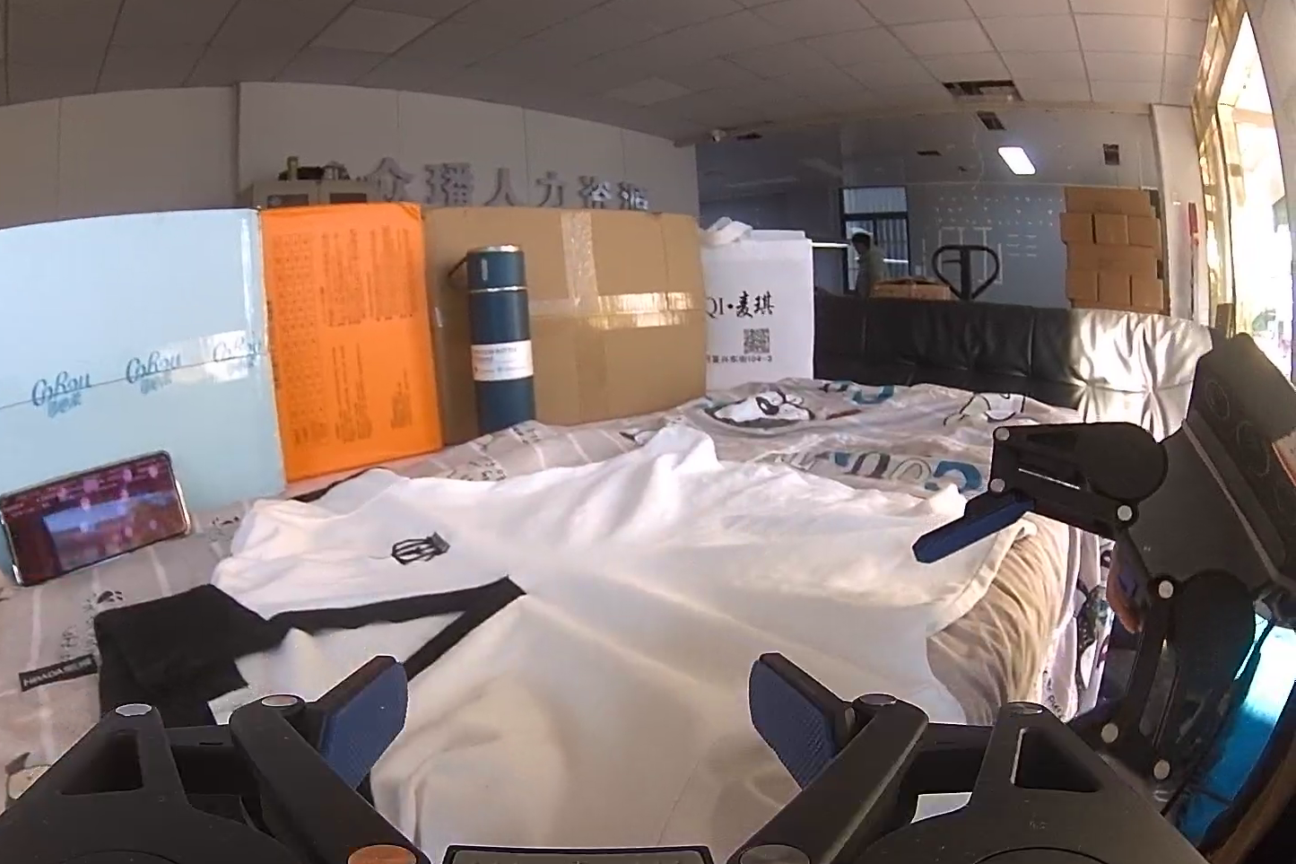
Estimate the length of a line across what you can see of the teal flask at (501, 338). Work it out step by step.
Real size ≈ 6.5 cm
Endpoints: (470, 341), (530, 336)
Apparent size = √((530 - 470)² + (341 - 336)²) = 60 px
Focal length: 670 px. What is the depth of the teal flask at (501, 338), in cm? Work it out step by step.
Distance from the camera = focal length × real size / apparent size = 670 × 6.5 / 60 = 72.6 cm
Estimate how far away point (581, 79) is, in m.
4.130
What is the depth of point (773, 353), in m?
1.038
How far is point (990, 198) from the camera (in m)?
4.620
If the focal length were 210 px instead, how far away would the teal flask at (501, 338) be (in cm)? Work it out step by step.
Distance from the camera = focal length × real size / apparent size = 210 × 6.5 / 60 = 22.8 cm
